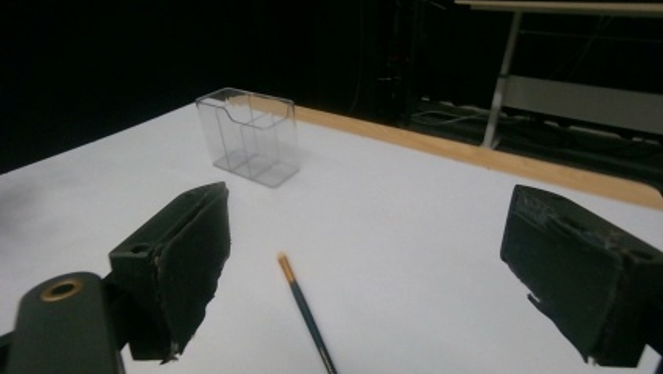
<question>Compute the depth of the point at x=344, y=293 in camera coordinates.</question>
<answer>Estimated at 30.7 cm.</answer>
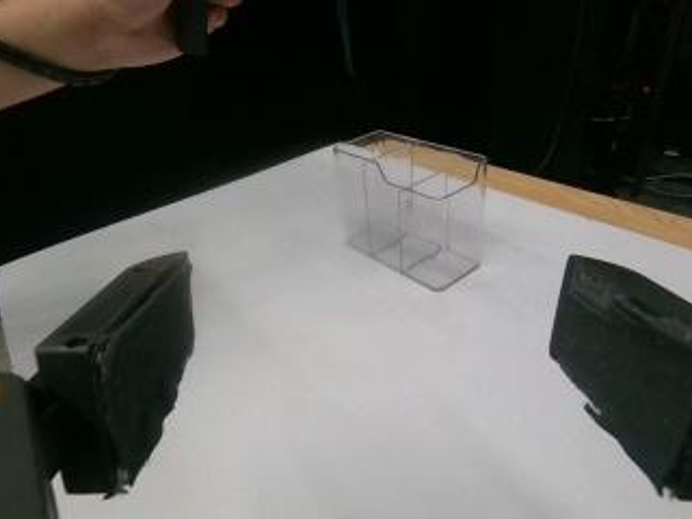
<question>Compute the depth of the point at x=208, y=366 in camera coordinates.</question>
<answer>Estimated at 34.8 cm.</answer>
